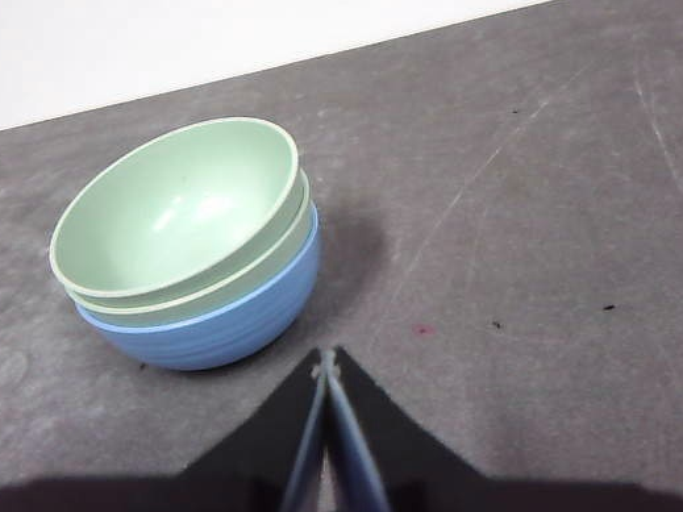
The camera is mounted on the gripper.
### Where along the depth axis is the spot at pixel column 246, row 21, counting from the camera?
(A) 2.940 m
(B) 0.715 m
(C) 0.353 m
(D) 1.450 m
B

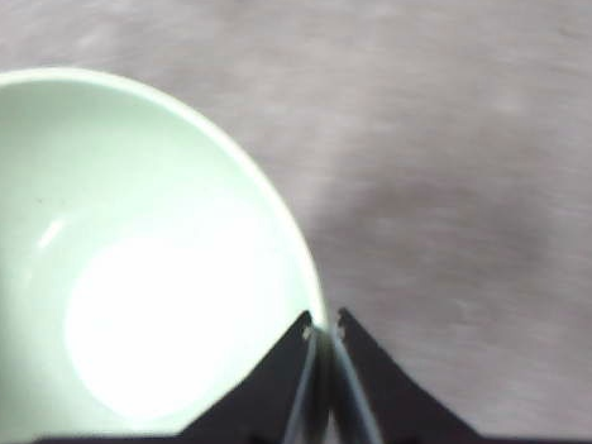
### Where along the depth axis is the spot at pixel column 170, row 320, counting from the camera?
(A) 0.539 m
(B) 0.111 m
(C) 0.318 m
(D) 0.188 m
D

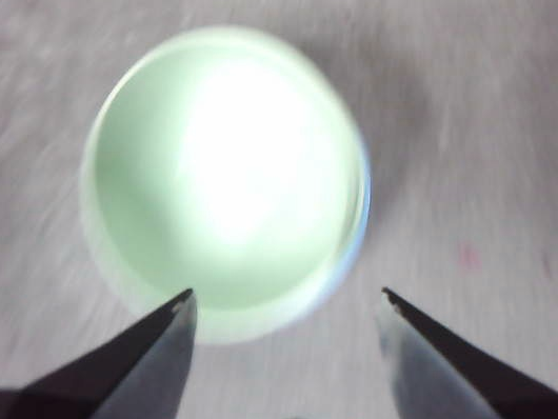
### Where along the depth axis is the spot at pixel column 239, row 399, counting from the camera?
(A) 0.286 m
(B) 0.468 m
A

